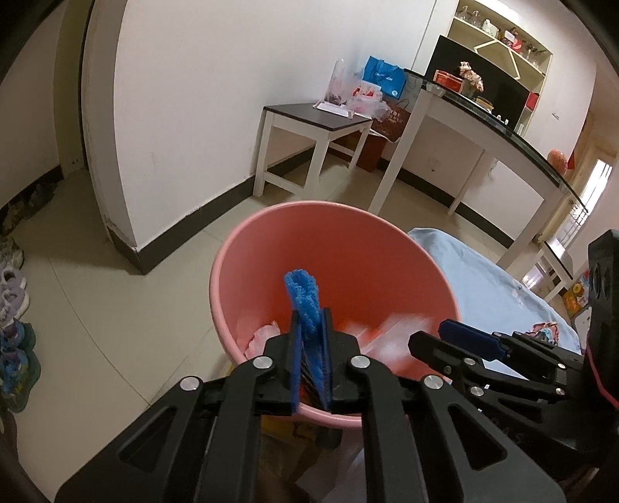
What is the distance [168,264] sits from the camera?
0.743m

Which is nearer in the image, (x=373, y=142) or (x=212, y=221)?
(x=212, y=221)

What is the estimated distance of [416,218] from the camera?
1.468 meters

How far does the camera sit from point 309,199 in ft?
3.418

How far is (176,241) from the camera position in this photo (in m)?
0.770

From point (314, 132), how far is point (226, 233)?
530 millimetres

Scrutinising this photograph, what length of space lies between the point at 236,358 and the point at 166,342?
613mm

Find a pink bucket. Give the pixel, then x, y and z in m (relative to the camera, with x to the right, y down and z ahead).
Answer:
(310, 205), at (0.000, -0.054, 0.257)

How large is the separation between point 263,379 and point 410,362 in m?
0.175

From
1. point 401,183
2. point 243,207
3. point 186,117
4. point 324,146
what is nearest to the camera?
point 186,117

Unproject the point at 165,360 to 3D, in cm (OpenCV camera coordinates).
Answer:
(-41.1, 29.7, 53.3)

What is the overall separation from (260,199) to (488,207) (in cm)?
186.0

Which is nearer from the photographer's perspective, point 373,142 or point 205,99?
point 205,99

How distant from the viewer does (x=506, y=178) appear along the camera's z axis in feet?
4.592

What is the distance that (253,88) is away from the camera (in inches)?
27.94

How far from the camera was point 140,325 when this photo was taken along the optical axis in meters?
0.566

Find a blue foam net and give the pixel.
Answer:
(304, 294)

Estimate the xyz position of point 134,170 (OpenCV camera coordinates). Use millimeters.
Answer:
(-464, -223, 474)

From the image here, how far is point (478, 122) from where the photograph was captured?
52.1 cm
